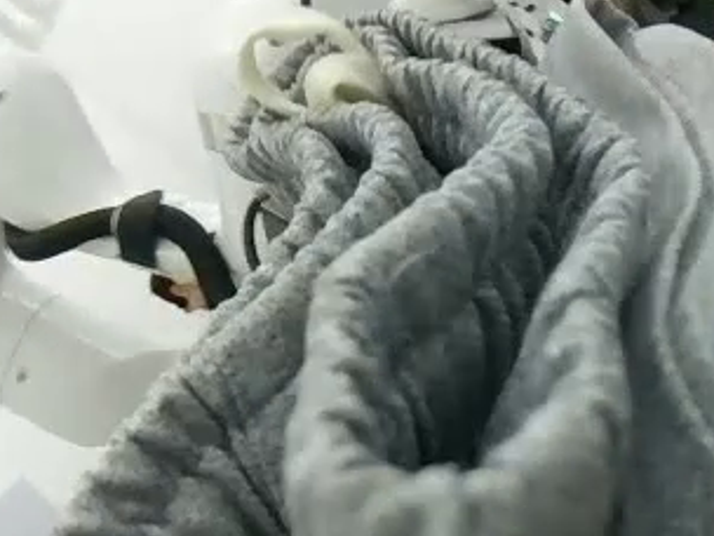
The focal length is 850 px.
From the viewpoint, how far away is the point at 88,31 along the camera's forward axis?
4145mm

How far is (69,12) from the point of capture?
4123mm

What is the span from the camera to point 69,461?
2.979 meters

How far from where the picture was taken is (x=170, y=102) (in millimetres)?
4239

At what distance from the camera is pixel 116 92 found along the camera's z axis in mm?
4255

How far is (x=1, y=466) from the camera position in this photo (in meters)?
2.793
